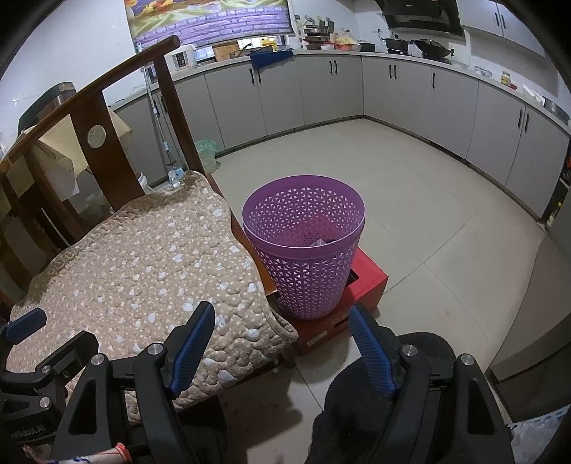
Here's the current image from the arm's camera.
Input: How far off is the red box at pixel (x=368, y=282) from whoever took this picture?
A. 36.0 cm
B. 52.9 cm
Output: B. 52.9 cm
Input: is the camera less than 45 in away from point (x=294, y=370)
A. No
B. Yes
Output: B. Yes
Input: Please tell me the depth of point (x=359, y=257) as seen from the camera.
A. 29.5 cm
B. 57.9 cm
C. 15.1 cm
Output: B. 57.9 cm
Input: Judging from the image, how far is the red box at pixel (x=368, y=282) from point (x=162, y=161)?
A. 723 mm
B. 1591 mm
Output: B. 1591 mm
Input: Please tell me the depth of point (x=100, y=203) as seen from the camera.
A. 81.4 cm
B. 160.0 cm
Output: A. 81.4 cm
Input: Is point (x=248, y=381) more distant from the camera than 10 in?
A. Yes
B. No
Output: A. Yes
